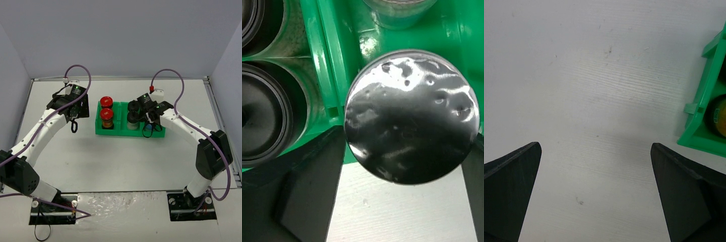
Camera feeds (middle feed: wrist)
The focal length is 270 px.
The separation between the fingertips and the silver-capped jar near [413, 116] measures 4.3 cm.
